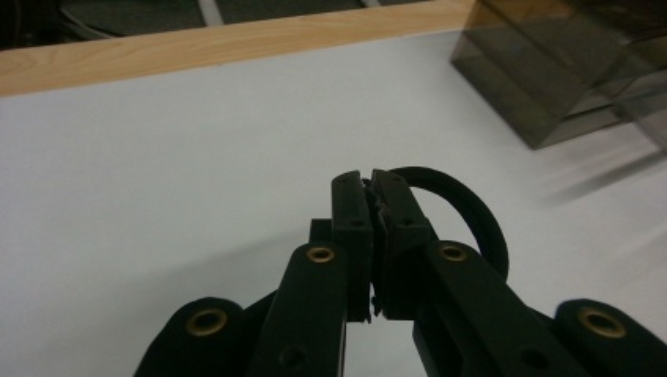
Along the camera's viewing axis, the point at (x=154, y=137) is 264 mm out.
The segment joining the point at (x=623, y=150) and the point at (x=260, y=157) has a length of 335 mm.
The direct distance between the point at (x=154, y=137) and the point at (x=58, y=195) works out to 73 mm.
